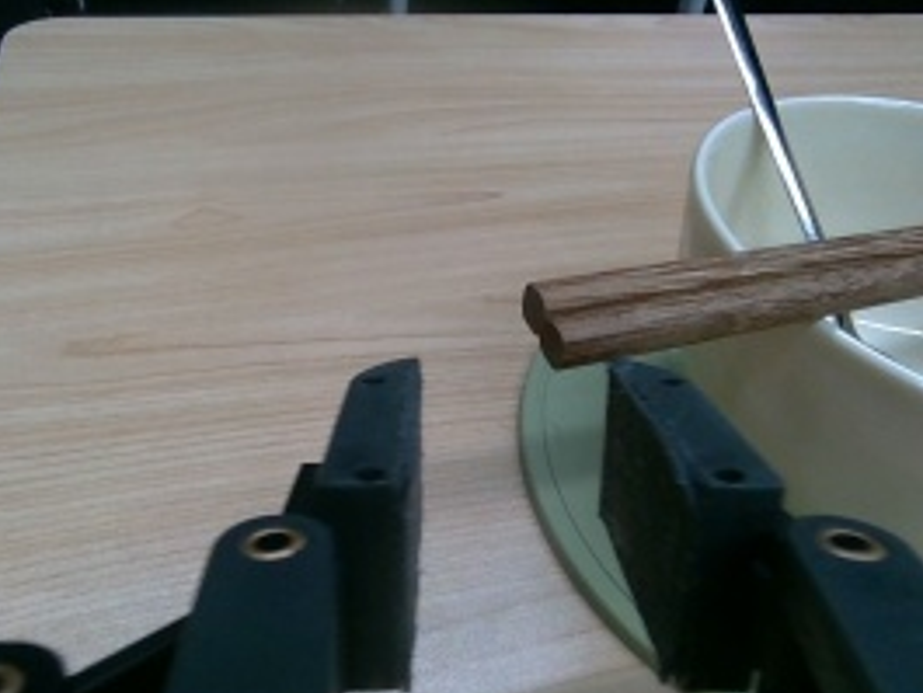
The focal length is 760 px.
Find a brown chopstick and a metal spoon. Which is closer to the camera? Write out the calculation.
Brown chopstick: pixel (611, 315), depth: about 8.9 cm
Metal spoon: pixel (740, 36), depth: about 17.3 cm
Depths: 8.9 < 17.3
Answer: brown chopstick
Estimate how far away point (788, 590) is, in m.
0.067
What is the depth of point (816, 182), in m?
0.193
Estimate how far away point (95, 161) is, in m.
0.262
